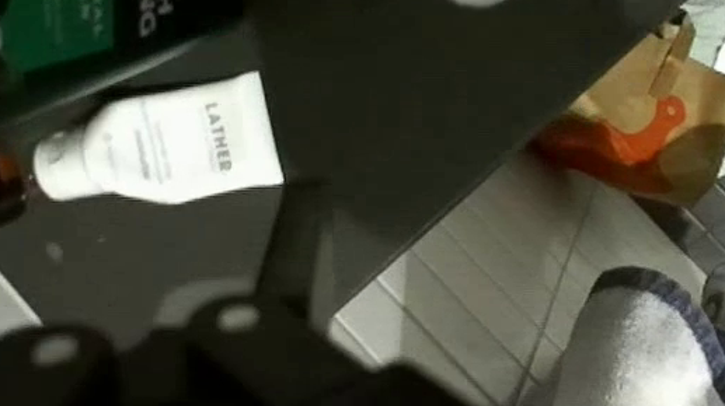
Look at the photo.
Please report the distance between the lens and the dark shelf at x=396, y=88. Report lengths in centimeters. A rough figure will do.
~41 cm.
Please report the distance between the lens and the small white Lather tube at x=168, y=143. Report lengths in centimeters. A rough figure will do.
~43 cm.
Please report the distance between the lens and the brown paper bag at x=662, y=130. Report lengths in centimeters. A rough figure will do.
~105 cm.
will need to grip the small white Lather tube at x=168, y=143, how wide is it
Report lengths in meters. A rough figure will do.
~0.05 m.
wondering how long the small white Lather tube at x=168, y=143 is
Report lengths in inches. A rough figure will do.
~4 in.
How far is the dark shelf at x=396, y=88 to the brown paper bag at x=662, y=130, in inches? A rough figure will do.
~27 in.
